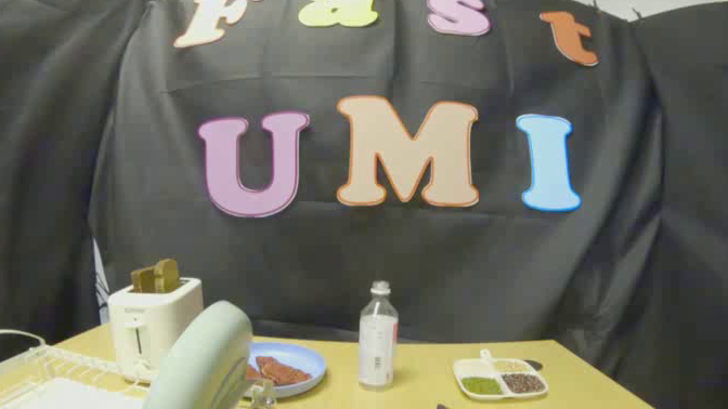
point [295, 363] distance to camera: 59 centimetres
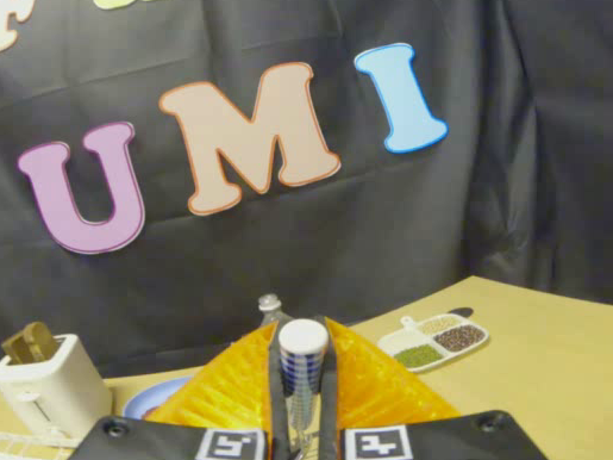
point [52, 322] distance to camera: 81 centimetres
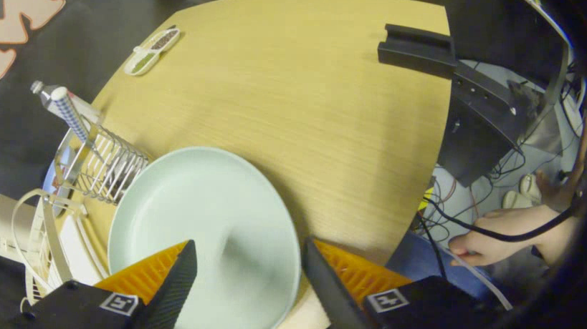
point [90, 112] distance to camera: 34 centimetres
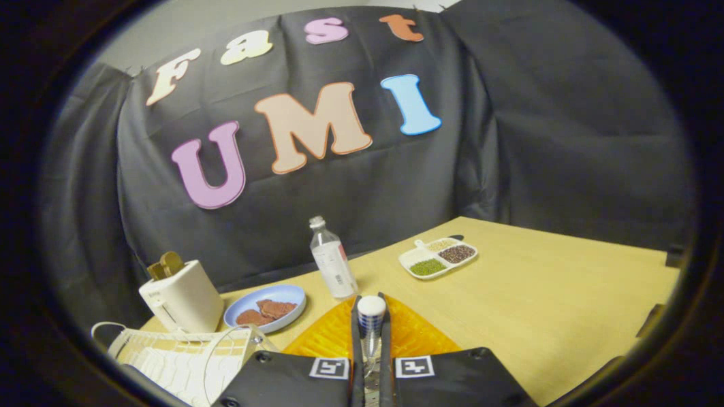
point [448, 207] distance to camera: 81 centimetres
